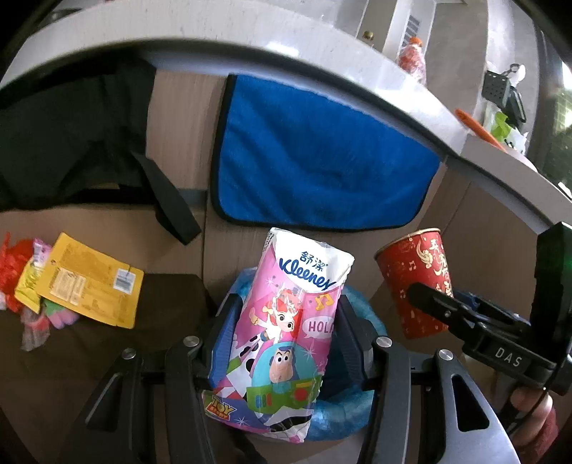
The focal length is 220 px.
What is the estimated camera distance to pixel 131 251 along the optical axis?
0.237m

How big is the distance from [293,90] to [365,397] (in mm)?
338

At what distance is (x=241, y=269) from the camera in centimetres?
31.6

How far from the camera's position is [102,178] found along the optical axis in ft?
0.535

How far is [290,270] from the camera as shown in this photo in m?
0.109

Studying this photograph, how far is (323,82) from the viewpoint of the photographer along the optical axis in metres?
0.193

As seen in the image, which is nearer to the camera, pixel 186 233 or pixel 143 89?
pixel 143 89

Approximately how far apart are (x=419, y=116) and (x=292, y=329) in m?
0.301

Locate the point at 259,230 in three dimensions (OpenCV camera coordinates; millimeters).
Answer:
(-36, -13, 286)

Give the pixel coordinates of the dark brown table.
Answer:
(72, 357)

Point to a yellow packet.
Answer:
(89,286)

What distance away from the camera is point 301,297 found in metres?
0.105

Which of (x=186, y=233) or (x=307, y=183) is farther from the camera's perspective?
(x=307, y=183)

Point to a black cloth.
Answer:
(72,136)

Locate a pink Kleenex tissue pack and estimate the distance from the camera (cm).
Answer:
(286,336), 9.5 cm

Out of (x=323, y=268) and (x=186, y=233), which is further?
(x=186, y=233)

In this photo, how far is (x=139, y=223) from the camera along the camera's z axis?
0.727 ft

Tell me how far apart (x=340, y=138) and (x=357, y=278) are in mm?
302

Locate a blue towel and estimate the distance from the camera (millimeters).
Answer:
(315,164), 238 millimeters

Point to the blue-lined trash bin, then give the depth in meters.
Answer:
(340, 410), 0.173 meters

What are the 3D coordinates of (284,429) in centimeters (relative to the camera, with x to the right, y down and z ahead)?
(-0.1, 8.7, 7.4)

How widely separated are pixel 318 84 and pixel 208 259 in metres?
0.258

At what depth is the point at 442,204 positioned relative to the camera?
1.161 ft
